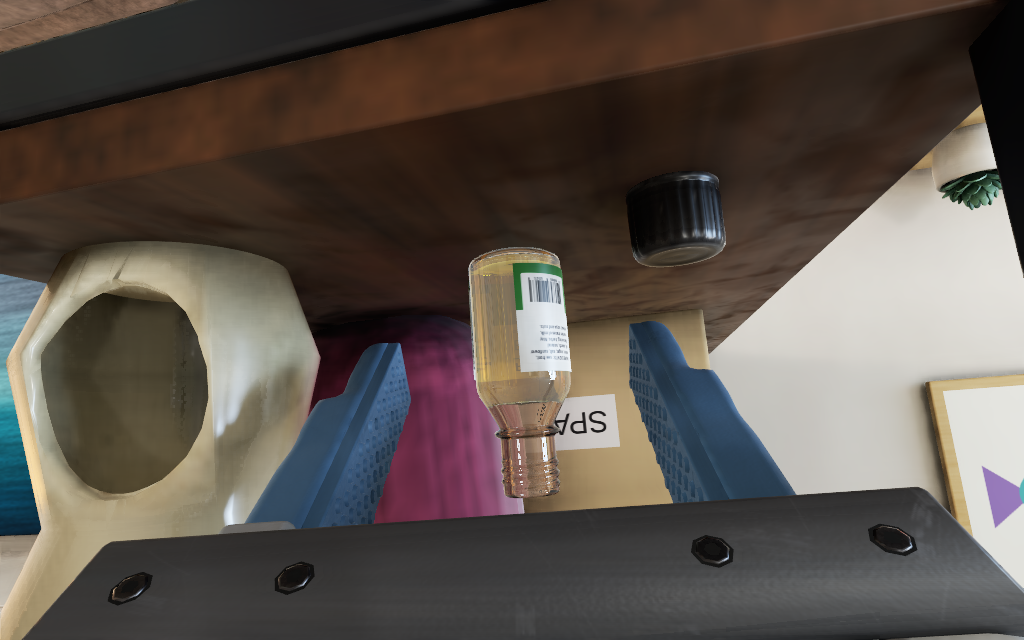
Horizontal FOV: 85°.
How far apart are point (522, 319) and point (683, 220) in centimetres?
6.2

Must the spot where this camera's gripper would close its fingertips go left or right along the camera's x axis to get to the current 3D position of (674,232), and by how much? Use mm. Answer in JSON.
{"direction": "right", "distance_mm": 37}

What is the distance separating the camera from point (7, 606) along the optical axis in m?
0.141

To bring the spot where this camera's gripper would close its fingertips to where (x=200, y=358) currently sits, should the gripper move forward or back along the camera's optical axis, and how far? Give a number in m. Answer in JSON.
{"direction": "forward", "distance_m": 0.050}

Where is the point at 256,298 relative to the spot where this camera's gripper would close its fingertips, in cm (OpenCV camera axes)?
(-7.6, -1.9, 0.1)

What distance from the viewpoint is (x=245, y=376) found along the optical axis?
0.155 m

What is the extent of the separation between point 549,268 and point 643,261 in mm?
45

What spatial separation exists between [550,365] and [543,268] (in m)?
0.032

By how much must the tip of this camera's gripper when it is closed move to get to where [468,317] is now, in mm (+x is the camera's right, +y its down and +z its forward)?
(-25, -14, 137)

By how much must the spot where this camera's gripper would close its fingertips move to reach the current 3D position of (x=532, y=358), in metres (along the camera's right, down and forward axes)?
(0.005, 0.000, 0.012)

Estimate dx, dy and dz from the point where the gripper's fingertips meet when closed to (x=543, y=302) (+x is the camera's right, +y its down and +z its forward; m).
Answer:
(0.009, -0.018, 0.017)

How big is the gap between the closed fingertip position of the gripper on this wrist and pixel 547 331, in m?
0.020

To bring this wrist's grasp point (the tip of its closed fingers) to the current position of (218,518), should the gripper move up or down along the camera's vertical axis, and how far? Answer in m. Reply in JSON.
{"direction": "down", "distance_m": 0.041}

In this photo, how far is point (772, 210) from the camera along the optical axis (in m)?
0.168

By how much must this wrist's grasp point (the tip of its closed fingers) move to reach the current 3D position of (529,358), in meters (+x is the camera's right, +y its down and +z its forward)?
(0.004, 0.000, 0.012)

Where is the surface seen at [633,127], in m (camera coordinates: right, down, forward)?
(0.024, -0.039, 0.113)

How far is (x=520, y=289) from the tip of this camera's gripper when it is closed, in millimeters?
27

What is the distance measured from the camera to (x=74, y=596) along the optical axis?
0.227ft

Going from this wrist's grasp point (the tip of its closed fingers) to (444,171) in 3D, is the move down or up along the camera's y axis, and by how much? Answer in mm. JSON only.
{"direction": "up", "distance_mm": 46}

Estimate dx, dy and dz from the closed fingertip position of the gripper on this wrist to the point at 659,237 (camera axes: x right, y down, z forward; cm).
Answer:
(3.4, -3.2, -2.8)
